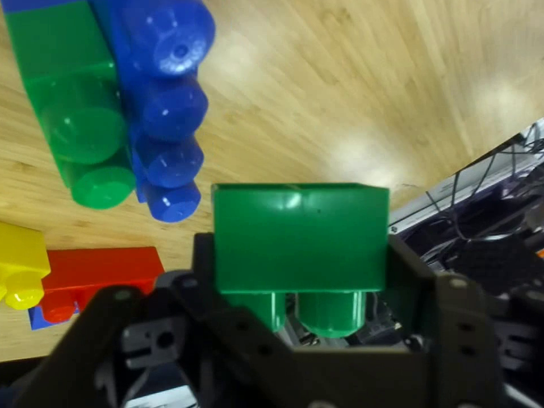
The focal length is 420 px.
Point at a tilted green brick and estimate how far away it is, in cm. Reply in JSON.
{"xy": [301, 240], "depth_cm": 14.3}
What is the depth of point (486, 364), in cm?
8.3
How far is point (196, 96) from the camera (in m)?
0.148
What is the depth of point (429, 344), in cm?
10.3
